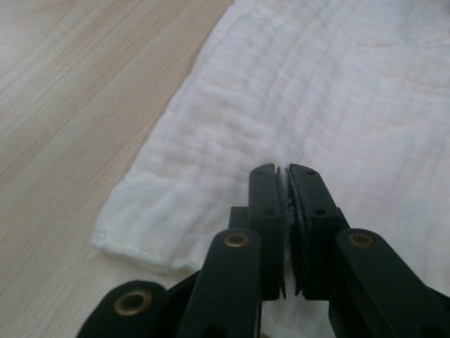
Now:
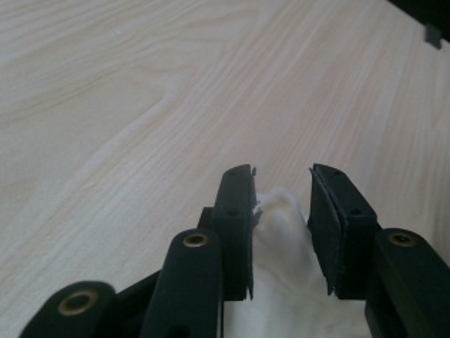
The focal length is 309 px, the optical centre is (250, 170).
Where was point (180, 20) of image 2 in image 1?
out of view
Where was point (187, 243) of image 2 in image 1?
on the gripper
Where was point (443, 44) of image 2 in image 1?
out of view
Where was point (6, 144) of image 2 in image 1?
out of view
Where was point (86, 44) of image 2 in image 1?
out of view
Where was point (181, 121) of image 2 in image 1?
out of view
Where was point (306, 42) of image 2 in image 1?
out of view
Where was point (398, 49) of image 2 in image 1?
out of view
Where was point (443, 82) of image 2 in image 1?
out of view
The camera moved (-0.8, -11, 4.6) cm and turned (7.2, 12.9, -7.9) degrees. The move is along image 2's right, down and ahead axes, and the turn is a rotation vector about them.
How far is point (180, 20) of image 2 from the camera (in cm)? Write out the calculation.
Match in image 1: out of view, so can't triangulate
Depth ≈ 20.1 cm
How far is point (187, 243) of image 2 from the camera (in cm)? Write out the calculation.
Match in image 1: it moves with the camera, so can't triangulate
Depth ≈ 7.0 cm
